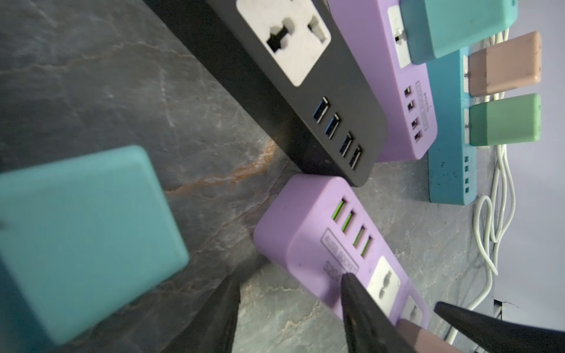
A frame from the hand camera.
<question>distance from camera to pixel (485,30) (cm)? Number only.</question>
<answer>10</answer>
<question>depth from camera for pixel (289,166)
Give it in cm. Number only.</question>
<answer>12</answer>
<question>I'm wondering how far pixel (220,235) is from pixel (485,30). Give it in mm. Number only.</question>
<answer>170</answer>
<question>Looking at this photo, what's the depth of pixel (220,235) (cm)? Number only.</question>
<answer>10</answer>
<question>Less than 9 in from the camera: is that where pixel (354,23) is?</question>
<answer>yes</answer>
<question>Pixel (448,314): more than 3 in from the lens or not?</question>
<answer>yes</answer>
